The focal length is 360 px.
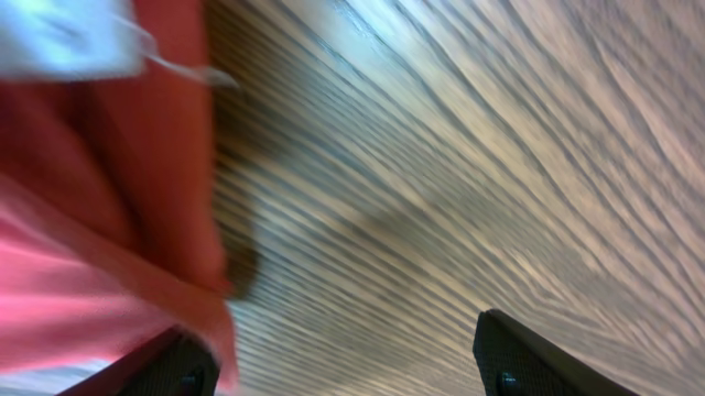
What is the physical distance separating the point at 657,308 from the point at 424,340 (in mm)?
116

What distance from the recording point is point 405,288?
0.13 metres

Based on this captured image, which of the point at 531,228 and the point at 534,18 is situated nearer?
the point at 534,18

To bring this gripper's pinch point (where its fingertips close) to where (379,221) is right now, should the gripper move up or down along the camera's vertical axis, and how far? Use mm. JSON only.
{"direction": "up", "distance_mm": 27}

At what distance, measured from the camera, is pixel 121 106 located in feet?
0.28

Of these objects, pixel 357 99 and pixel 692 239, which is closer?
pixel 357 99

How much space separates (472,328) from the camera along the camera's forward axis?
0.472 feet

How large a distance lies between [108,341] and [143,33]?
93 mm

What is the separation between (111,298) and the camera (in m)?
0.10

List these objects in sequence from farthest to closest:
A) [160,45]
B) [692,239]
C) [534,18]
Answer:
[692,239] > [534,18] > [160,45]

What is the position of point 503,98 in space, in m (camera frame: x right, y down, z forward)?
(0.048, -0.030, 0.110)

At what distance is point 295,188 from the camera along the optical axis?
107 millimetres

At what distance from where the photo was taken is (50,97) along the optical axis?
0.271 feet

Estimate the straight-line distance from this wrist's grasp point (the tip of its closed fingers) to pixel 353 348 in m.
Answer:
0.04

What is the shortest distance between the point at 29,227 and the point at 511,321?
121 mm

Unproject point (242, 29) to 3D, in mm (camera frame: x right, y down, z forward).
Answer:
(-27, -42, 89)

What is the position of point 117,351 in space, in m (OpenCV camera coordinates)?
(-0.074, 0.049, 0.113)

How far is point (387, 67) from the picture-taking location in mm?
100

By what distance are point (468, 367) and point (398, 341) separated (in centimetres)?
3.9

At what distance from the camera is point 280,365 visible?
5.12 inches

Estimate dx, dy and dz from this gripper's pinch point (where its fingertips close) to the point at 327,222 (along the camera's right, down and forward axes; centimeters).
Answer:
(-0.7, -2.7, 1.8)

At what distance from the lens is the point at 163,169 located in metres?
0.09

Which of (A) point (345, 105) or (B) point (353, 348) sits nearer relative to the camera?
(A) point (345, 105)

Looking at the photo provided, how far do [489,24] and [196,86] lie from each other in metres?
0.08

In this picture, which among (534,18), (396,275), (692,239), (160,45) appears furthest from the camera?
(692,239)

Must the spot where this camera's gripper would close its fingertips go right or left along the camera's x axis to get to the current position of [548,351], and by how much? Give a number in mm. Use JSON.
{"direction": "right", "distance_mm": 38}
